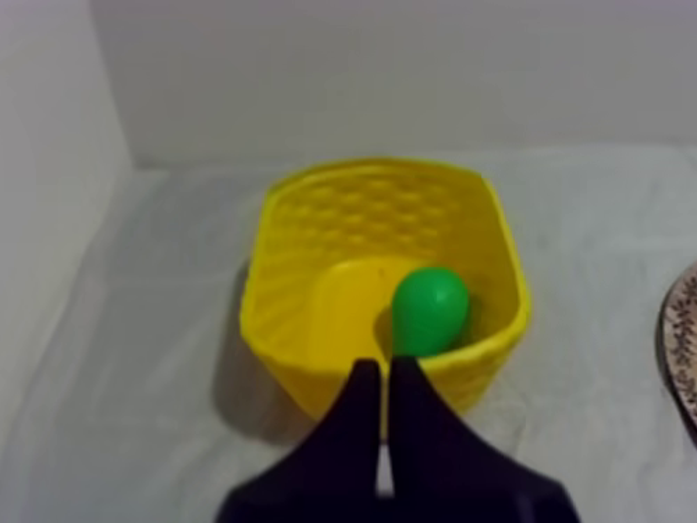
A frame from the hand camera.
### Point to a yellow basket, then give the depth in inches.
(267,251), 17.1 inches

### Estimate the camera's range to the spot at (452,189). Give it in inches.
18.8 inches

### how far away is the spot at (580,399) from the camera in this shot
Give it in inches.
15.6 inches

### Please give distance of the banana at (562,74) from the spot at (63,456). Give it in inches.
I can't tell, because I don't see any banana.

